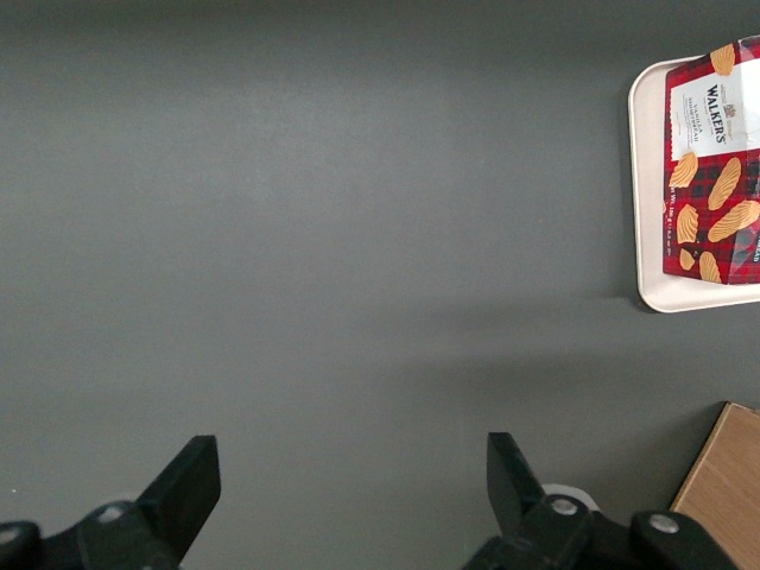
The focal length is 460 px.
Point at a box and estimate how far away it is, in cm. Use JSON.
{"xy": [710, 207], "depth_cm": 44.0}
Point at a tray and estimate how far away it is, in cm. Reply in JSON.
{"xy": [669, 293], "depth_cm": 51.4}
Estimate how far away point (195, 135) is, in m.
0.51
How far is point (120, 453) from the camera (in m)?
0.58
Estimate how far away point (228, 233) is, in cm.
52.3
